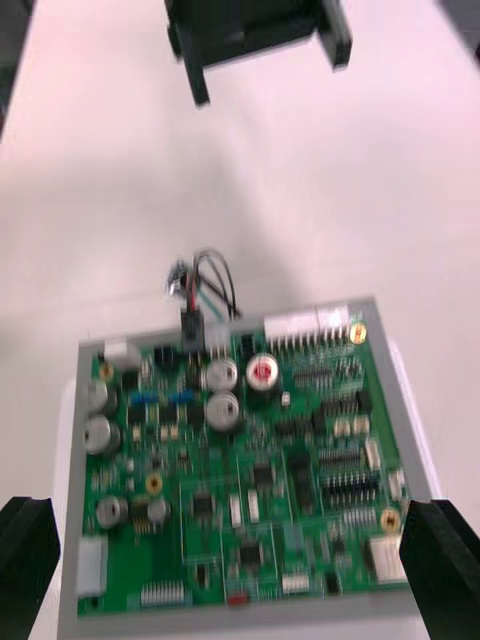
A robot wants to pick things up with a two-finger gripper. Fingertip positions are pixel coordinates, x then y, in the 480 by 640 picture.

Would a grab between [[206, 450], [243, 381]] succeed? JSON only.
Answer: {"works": true}

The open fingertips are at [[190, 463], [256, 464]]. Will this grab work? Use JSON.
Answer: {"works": false, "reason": "misses"}

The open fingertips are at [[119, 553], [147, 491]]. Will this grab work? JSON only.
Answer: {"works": false, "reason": "slips"}

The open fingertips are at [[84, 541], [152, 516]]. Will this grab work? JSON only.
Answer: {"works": false, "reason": "blocked"}

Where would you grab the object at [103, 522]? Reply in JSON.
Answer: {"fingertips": [[114, 547], [115, 476]]}

